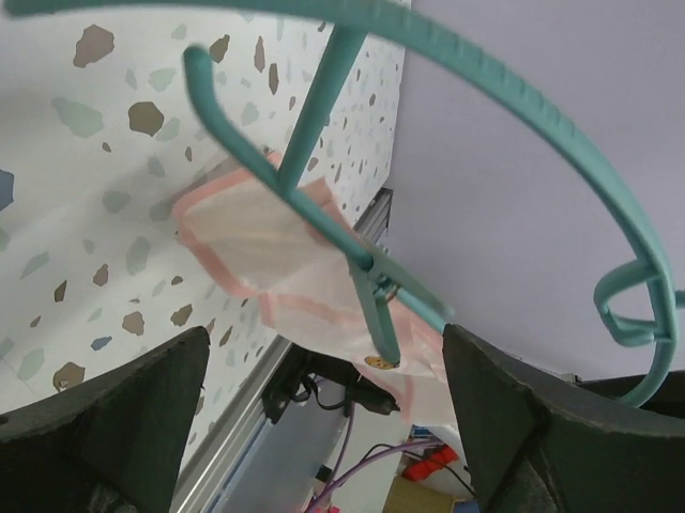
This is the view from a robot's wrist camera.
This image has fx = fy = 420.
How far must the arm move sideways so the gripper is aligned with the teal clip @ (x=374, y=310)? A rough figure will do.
2 centimetres right.
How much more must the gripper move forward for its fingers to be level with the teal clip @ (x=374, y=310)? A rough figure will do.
1 centimetre.
